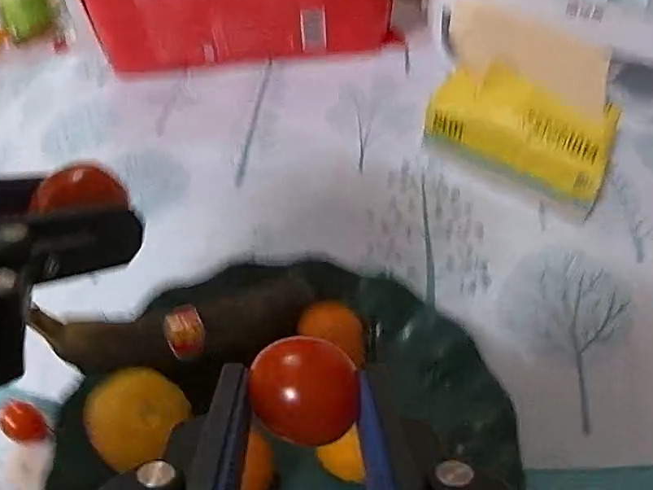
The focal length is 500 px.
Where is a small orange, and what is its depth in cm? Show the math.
Pixel: (329, 319)
Edges: (305, 310), (364, 343)
Apparent span = sqrt((364 - 305)**2 + (343 - 310)**2) = 68 px
Physical span ~ 3.4 cm
Depth = focal length * physical span / apparent span = 500 * 3.4 / 68 = 25.0 cm
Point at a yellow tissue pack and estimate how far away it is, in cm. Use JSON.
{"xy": [510, 124], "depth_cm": 30.4}
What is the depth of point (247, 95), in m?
0.43
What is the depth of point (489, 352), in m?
0.27
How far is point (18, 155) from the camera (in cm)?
41.2
